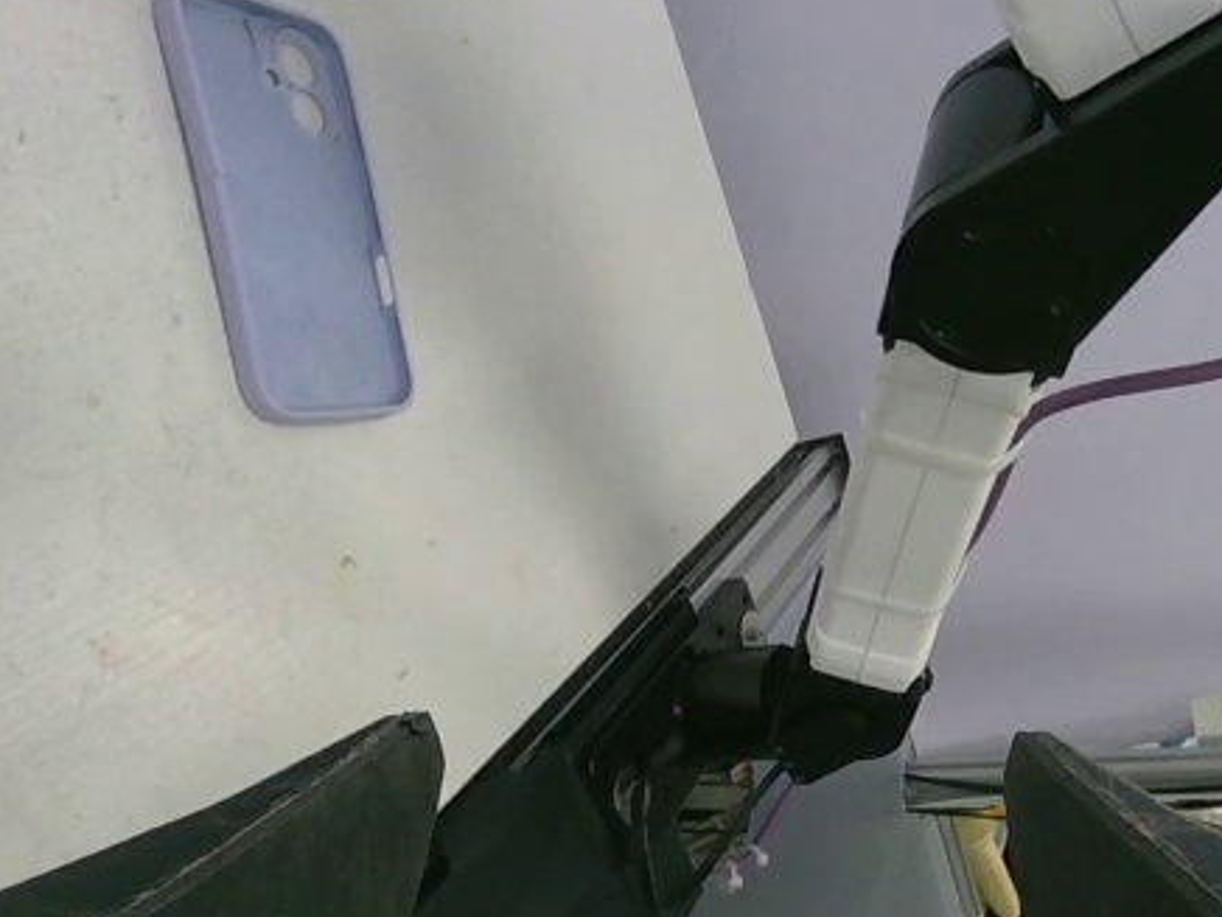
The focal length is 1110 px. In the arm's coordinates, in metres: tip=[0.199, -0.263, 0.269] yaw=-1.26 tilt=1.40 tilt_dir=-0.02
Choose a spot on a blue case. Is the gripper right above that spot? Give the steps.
Blue case: pixel (259, 74)
Spot straight below the gripper: left of the image
Gap right in the image: about 0.065 m
Gap up in the image: about 0.282 m
Image right, in the arm's axes = (cos(yaw), sin(yaw)) = (cos(-1.26), sin(-1.26)) = (0.306, -0.952)
Image up, in the arm's axes = (-sin(yaw), cos(yaw)) = (0.952, 0.306)
Move = gap right * image right + gap up * image up = 0.065 * (0.306, -0.952) + 0.282 * (0.952, 0.306) = (0.288, 0.024) m
Target = tip + move = (0.199, -0.263) + (0.288, 0.024) = (0.487, -0.239) m
Distance to move = sqrt(0.288^2 + 0.024^2) = 0.289 m
Lined up (within 0.02 m)? 0.289 >= 0.02, so no
